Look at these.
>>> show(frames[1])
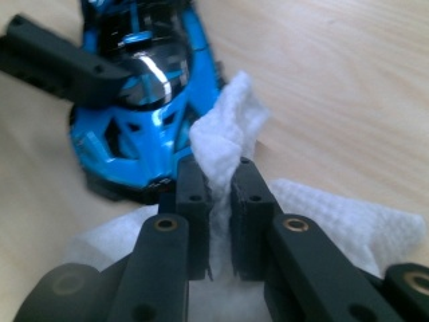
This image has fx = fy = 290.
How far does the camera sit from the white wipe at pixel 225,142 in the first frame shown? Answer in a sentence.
The white wipe at pixel 225,142 in the first frame shown sits about 3.3 inches away.
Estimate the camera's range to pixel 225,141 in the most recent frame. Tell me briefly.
3.3 inches from the camera.
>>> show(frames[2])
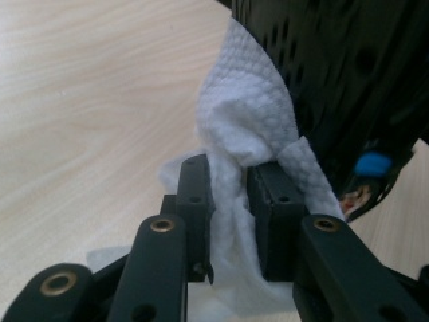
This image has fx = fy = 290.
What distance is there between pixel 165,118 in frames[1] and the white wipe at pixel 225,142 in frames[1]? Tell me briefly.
Roughly 1.5 inches.
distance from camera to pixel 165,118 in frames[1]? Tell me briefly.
Looks like 4.5 inches.
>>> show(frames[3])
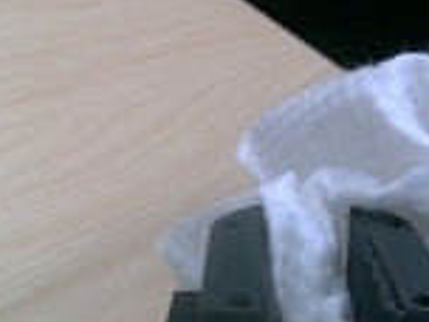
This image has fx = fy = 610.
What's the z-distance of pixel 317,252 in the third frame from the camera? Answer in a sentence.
Its depth is about 3.7 inches.
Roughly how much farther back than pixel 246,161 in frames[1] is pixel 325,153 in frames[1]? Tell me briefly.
1.6 inches.
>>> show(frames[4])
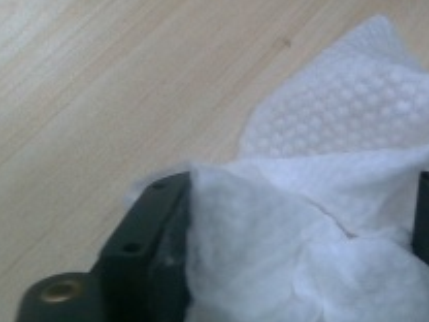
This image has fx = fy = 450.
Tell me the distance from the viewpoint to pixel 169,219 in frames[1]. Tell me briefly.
About 2.5 inches from the camera.
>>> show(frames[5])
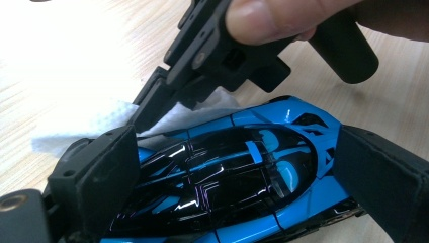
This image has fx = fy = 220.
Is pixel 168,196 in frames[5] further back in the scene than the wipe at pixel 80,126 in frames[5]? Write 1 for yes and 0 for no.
0
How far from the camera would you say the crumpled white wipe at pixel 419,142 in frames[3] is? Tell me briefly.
3.6 inches.
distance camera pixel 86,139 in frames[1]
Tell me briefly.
Maybe 4.3 inches.
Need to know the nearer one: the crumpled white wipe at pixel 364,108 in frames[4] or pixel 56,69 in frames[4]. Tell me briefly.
The crumpled white wipe at pixel 364,108 in frames[4].
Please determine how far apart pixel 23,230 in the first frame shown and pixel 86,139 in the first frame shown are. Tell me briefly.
Roughly 1.9 inches in a straight line.
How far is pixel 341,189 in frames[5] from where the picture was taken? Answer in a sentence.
It's roughly 3.7 inches from the lens.
